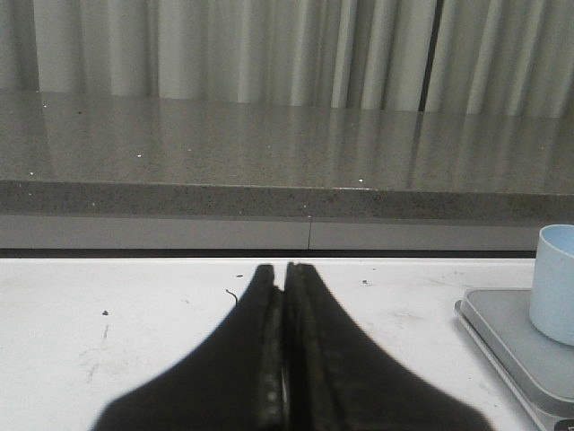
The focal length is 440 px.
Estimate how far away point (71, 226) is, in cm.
51.7
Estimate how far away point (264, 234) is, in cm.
54.8
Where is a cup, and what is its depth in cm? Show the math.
Position in the image: (552, 285)
Edges: (551, 225), (551, 338)
Span in pixels = 338 - 225 = 113 px
Physical span: about 9.5 cm
Depth = focal length * physical span / span in pixels = 440 * 9.5 / 113 = 37.0 cm
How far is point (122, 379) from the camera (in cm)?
35.2
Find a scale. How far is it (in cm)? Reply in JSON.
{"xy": [534, 364], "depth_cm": 34.6}
